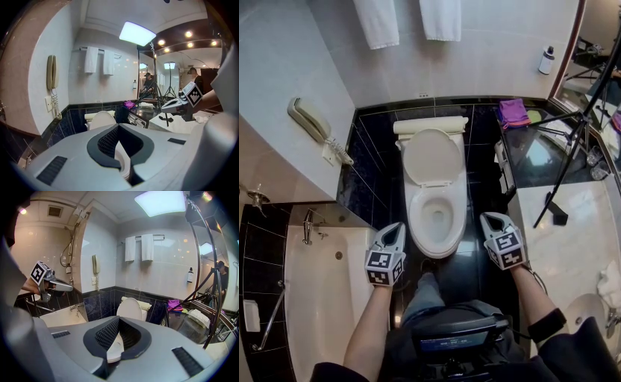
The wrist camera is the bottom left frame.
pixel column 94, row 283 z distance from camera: 65 centimeters
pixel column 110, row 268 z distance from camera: 84 centimeters
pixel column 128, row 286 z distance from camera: 86 centimeters
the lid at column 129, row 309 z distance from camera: 68 centimeters
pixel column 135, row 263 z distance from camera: 73 centimeters
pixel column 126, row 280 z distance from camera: 86 centimeters
